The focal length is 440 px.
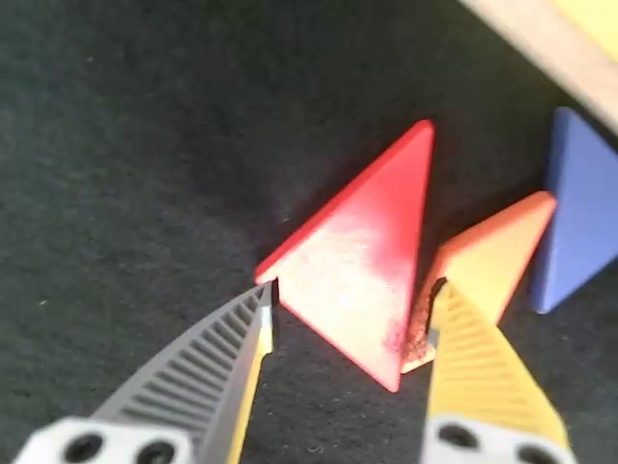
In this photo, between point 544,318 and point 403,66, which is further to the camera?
point 544,318

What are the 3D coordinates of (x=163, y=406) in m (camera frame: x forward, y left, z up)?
(0.082, 0.025, -0.034)

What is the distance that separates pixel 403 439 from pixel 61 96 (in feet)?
0.576

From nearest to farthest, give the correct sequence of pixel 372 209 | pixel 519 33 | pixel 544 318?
pixel 519 33
pixel 372 209
pixel 544 318

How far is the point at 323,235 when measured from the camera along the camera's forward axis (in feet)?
0.429

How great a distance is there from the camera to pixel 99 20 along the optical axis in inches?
4.39

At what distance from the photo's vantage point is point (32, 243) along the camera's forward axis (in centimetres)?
13.9

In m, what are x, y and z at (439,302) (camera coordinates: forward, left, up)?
(0.117, -0.038, -0.020)

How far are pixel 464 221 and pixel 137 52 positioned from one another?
108 millimetres

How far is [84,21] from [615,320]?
0.191 m

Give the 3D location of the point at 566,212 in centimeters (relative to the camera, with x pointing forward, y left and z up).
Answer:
(12.9, -7.8, 0.4)

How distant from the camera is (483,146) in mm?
130

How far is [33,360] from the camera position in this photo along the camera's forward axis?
6.30 inches

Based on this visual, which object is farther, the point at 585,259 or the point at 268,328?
the point at 585,259

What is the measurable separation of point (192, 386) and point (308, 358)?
82 millimetres

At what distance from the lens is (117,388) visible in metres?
0.167

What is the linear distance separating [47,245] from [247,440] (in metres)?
0.109

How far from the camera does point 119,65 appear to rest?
4.59 inches

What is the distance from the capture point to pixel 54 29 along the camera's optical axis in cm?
11.2

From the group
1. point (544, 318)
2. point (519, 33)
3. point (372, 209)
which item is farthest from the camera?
point (544, 318)

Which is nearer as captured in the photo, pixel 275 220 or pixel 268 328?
pixel 268 328

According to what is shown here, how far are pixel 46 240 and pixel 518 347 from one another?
16.6cm

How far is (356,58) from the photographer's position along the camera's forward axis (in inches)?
4.64
